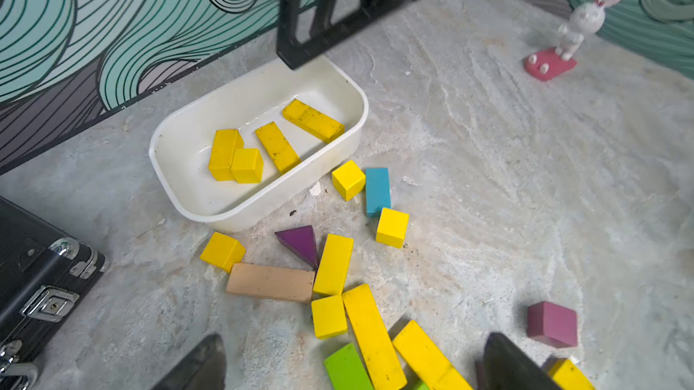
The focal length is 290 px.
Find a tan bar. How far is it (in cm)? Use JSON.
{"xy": [255, 281], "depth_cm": 30.6}
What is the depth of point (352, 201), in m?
0.366
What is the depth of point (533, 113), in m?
0.433
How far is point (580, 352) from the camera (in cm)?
28.2
